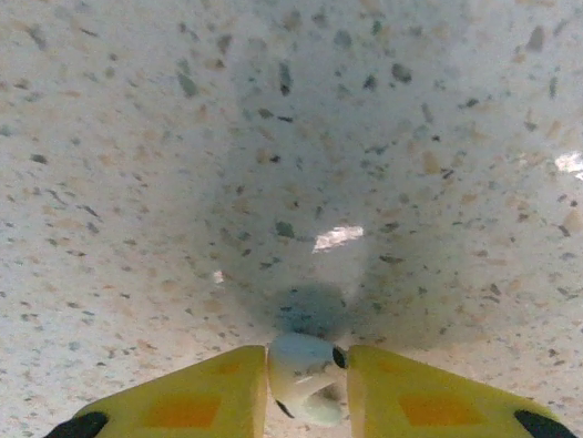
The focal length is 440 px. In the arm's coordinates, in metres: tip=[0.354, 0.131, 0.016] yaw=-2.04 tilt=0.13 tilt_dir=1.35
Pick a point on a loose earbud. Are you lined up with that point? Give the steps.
Loose earbud: pixel (300, 367)
Where the gripper would land: (306, 366)
Error right in the image: about -0.001 m
Error up in the image: about 0.004 m
Image right, in the arm's axes = (cos(yaw), sin(yaw)) = (cos(-2.04), sin(-2.04)) = (-0.452, -0.892)
Image up, in the arm's axes = (-sin(yaw), cos(yaw)) = (0.892, -0.452)
Move = error right * image right + error up * image up = -0.001 * (-0.452, -0.892) + 0.004 * (0.892, -0.452) = (0.004, -0.001) m
New position = tip + move = (0.354, 0.131) + (0.004, -0.001) = (0.358, 0.130) m
Distance to move = sqrt(0.004^2 + (-0.001)^2) = 0.004 m
Lined up (within 0.02 m)? 0.004 < 0.02, so yes
